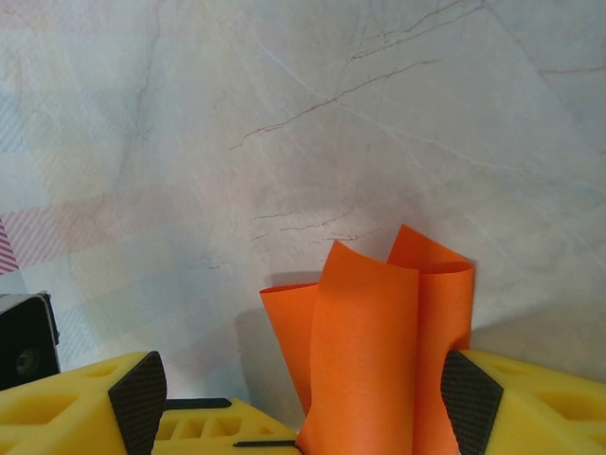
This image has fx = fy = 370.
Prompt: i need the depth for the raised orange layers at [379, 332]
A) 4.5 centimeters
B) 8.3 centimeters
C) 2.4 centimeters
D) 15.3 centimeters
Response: B

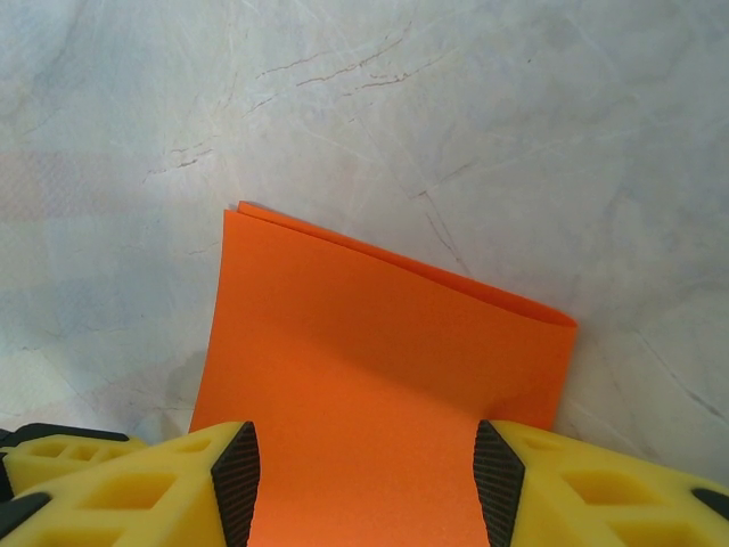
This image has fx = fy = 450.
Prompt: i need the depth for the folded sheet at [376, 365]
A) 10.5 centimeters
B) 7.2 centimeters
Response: A

